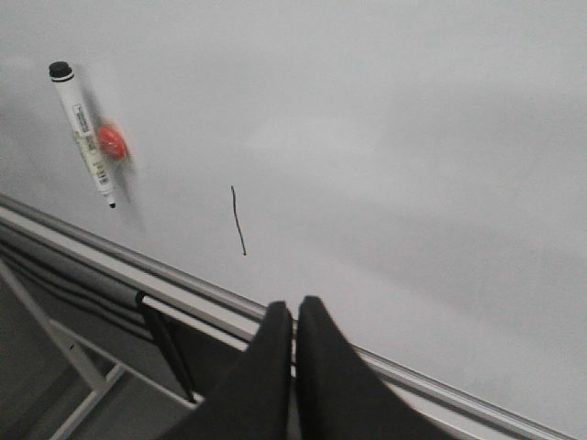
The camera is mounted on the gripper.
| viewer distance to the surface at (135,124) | 0.341 m |
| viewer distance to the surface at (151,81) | 0.299 m |
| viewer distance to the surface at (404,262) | 0.286 m |
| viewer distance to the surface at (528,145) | 0.198 m |
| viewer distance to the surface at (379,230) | 0.279 m |
